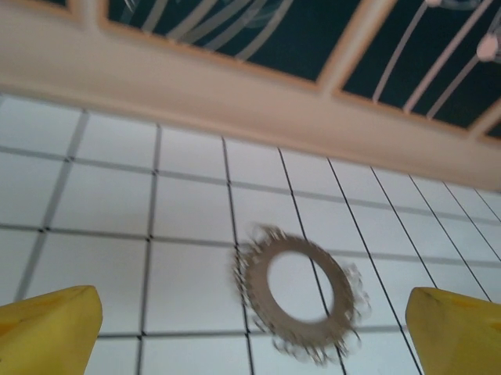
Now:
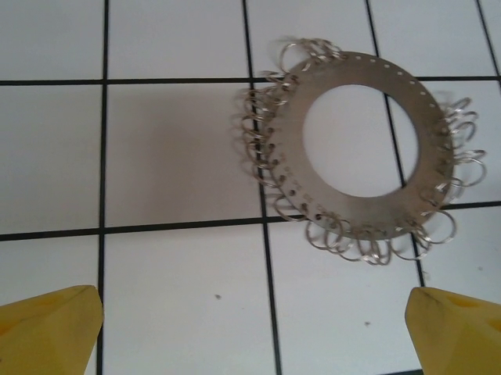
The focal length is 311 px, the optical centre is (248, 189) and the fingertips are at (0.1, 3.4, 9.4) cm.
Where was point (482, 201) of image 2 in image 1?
[372, 325]
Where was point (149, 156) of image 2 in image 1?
[175, 285]
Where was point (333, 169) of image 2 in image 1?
[286, 302]
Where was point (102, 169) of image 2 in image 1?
[144, 288]
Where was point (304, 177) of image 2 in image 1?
[270, 306]
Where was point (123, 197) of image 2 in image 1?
[158, 310]
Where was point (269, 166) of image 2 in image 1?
[249, 297]
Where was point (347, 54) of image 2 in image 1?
[288, 235]
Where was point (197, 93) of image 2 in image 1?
[205, 249]
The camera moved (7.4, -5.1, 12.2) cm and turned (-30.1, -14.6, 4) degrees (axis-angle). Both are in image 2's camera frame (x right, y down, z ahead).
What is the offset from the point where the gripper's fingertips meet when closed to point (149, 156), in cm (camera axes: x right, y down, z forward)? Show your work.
In image 1: (175, 285)
Lens distortion: small
Corrected for the turn = (175, 285) rotated by (30.1, 14.6, -4) degrees = (259, 118)
Disparity in x = 259 - 149 = 110 px
Pixels from centre = 259 - 248 = 11 px
Depth = (focal length * move right - pixels from centre * move ahead) / disparity = (311 * 7.4 - 11 * 12.2) / 110 = (2301.4 - 134.2) / 110 = 2167.2 / 110 = 19.7 cm
Right of the camera = (x - centre x) * depth / focal length = (149 - 248) * 19.7 / 311 = -6.3 cm
Down from the camera = (y - centre y) * depth / focal length = (156 - 189) * 19.7 / 311 = -2.1 cm
Offset = (right, down, depth) - fingertips = (-6.3, -2.1, 19.7) - (0.1, 3.4, 9.4) = (-6.4, -5.5, 10.3) cm
Between the fingers? no
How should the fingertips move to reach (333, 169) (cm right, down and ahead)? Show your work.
In image 1: (286, 302)
Lens distortion: small
Corrected for the turn = (286, 302) rotated by (30.1, 14.6, -4) degrees = (371, 129)
Disparity in y = 129 - 169 = -40 px
Pixels from centre = 129 - 189 = -60 px
Depth = (focal length * move down - pixels from centre * move ahead) / disparity = (311 * (-5.1) - (-60) * 12.2) / (-40) = (-1586.1 - (-732)) / (-40) = -854.1 / (-40) = 21.4 cm
Right of the camera = (x - centre x) * depth / focal length = (333 - 248) * 21.4 / 311 = 5.8 cm
Down from the camera = (y - centre y) * depth / focal length = (169 - 189) * 21.4 / 311 = -1.4 cm
Offset = (right, down, depth) - fingertips = (5.8, -1.4, 21.4) - (0.1, 3.4, 9.4) = (5.7, -4.8, 12.0) cm
Between the fingers? no
